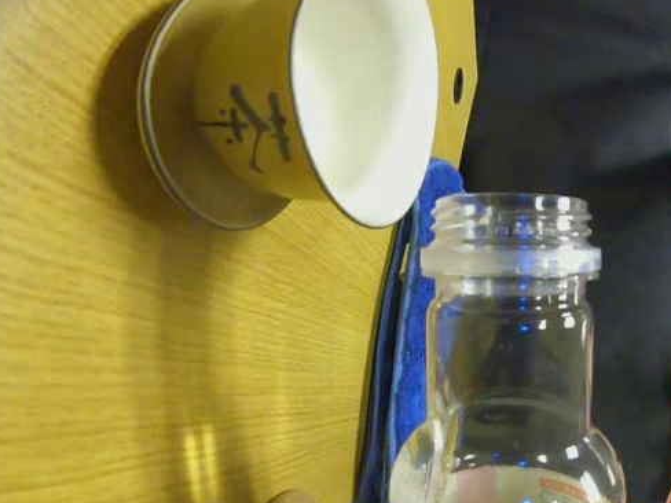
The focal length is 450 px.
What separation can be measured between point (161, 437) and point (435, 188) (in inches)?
13.00

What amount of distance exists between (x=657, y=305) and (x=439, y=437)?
20.48 inches

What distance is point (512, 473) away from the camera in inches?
3.05

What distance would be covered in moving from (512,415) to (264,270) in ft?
0.486

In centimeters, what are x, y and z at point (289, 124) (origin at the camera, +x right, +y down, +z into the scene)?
(-1.3, -3.3, 10.0)

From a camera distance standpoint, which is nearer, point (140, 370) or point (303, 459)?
point (140, 370)

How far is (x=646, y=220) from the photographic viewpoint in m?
0.500

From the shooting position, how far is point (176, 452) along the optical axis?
14.1cm

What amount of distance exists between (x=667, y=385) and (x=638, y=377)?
0.136 ft

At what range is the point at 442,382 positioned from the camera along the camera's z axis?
0.305 ft

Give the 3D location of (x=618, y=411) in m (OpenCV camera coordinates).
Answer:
(0.330, 0.219, 0.411)

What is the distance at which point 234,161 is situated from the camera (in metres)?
0.130

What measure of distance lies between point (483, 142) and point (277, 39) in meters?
0.634

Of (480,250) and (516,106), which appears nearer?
(480,250)

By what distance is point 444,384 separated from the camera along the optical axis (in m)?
0.092

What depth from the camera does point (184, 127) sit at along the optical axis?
12.1 centimetres

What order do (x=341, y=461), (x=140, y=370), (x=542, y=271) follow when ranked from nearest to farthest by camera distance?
(x=542, y=271) < (x=140, y=370) < (x=341, y=461)

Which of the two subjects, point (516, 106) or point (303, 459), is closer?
point (303, 459)

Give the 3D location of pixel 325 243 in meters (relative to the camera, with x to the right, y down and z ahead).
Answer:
(-0.006, -0.005, 0.266)

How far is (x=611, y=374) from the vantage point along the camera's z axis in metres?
0.434

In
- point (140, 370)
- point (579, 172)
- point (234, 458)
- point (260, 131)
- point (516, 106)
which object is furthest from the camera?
point (516, 106)

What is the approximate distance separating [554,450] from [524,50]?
0.825 m

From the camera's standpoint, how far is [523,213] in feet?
0.271
